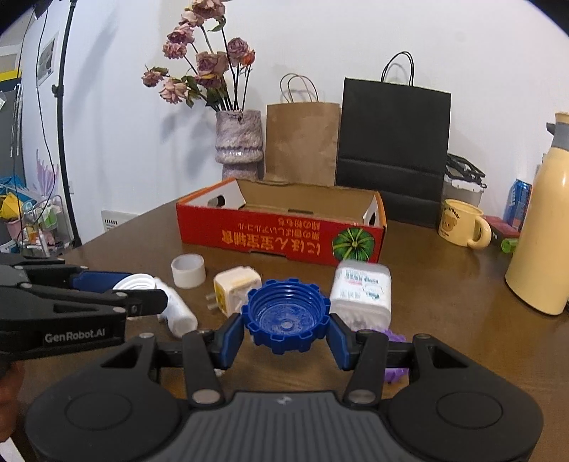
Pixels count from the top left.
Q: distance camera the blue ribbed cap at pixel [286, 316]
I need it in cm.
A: ~15.0 cm
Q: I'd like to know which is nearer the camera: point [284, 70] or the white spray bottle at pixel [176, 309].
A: The white spray bottle at pixel [176, 309]
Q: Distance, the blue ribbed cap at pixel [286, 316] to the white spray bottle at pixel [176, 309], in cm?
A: ~14.0 cm
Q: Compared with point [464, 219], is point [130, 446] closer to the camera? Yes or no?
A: Yes
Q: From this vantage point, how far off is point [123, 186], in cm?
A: ~101.9 cm
